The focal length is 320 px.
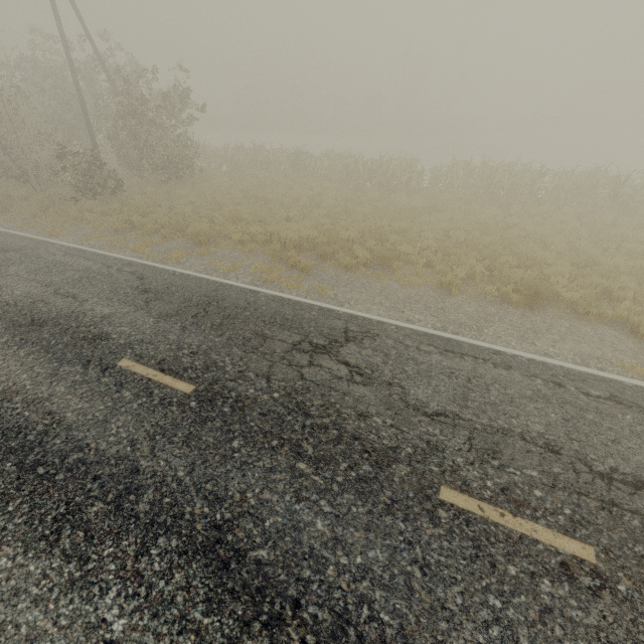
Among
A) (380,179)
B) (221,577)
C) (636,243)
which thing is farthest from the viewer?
(380,179)

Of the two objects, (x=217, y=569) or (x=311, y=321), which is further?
(x=311, y=321)

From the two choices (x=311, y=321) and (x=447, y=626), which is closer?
(x=447, y=626)

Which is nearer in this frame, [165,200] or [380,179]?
[165,200]

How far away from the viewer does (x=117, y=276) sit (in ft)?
30.0

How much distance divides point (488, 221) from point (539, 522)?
12.3 metres

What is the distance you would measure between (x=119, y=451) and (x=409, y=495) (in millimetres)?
4020

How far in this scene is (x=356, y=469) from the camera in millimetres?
4324

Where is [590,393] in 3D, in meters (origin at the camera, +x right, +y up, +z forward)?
(4.60, -1.23, 5.52)

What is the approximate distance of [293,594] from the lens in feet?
10.7

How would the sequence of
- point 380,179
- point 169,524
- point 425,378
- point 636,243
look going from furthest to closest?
point 380,179 > point 636,243 > point 425,378 > point 169,524

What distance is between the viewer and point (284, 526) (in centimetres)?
376

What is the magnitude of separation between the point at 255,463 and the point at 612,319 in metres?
8.76

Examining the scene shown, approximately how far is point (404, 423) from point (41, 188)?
861 inches

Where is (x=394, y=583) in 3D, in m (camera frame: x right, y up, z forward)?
(0.75, -2.70, 3.33)

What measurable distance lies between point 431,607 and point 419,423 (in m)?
2.22

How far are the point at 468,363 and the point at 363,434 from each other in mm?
2709

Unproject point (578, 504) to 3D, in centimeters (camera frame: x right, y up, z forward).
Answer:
(315, -224, 396)
